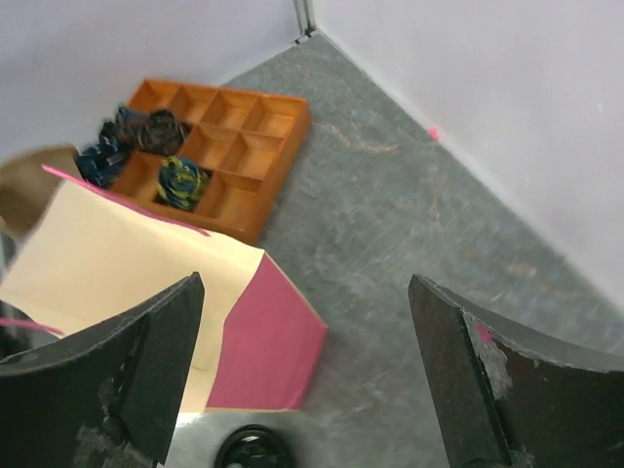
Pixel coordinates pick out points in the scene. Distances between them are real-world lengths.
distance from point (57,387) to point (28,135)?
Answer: Estimated: 33.5 inches.
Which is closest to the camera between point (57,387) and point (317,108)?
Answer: Point (57,387), I think.
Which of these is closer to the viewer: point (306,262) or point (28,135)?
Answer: Looks like point (306,262).
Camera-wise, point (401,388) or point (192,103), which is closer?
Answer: It's point (401,388).
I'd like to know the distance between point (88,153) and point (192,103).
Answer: I get 8.4 inches.
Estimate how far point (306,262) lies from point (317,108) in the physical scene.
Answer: Just about 12.0 inches.
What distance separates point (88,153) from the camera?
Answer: I'd say 24.9 inches.
